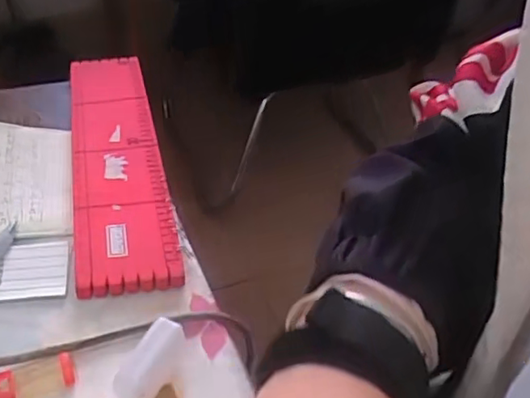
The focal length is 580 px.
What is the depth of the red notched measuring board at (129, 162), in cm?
54.3
